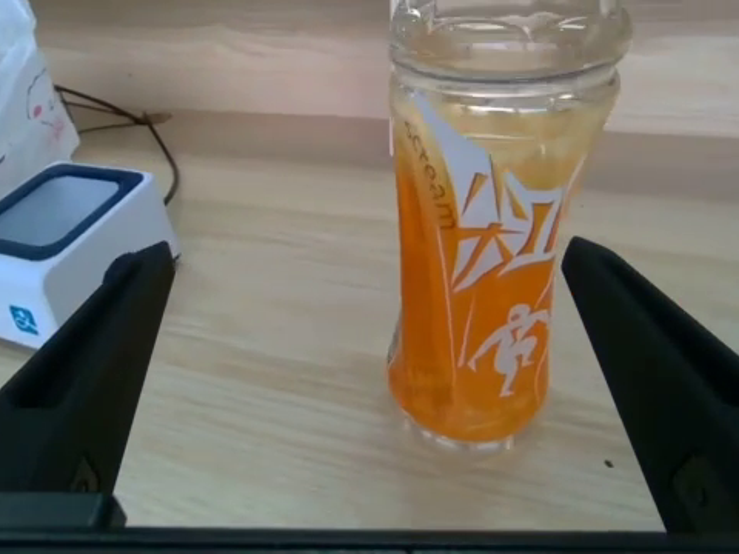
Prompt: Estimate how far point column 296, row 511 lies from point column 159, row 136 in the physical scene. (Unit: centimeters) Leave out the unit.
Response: 50.3

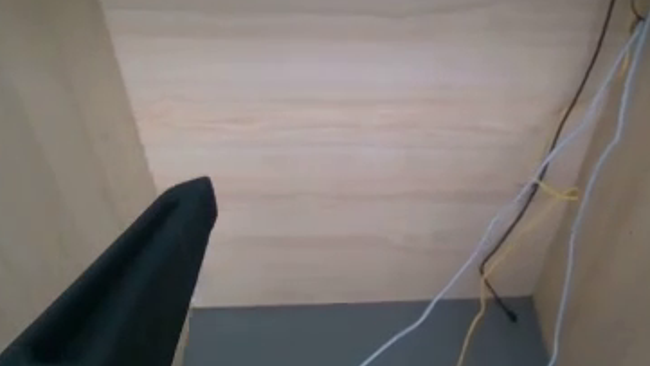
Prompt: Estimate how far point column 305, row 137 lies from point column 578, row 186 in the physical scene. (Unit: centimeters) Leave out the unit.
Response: 47.7

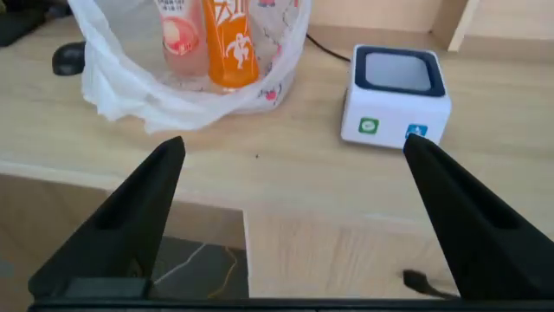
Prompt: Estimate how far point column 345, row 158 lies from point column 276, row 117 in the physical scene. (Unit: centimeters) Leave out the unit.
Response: 10.2

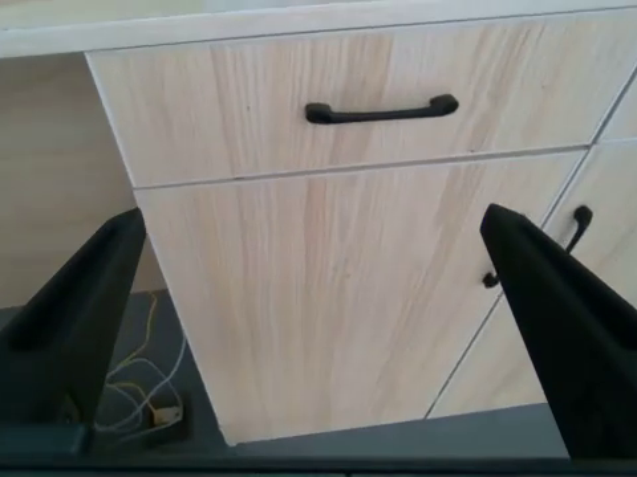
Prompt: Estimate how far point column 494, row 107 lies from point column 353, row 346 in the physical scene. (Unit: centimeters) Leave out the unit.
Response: 51.4

